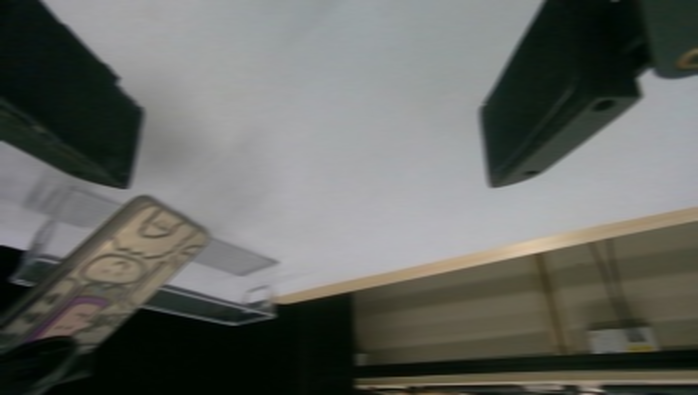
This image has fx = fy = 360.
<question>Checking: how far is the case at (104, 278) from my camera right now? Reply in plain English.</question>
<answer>Approximately 0.218 m.</answer>
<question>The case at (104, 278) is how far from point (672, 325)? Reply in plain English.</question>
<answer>About 1.467 m apart.</answer>
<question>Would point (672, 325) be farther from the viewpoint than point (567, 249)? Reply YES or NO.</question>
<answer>NO</answer>
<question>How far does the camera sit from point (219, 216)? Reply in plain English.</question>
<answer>It's 0.378 m away.</answer>
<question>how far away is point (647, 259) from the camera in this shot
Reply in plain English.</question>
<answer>1.182 m.</answer>
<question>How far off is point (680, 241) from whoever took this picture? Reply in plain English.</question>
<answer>It's roughly 1.146 m from the lens.</answer>
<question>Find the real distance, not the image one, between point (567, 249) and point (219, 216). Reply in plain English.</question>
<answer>1.404 m or so.</answer>
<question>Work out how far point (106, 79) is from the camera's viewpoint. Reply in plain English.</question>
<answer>0.079 m or so.</answer>
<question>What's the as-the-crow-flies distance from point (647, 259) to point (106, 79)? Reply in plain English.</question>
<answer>roughly 1.542 m</answer>
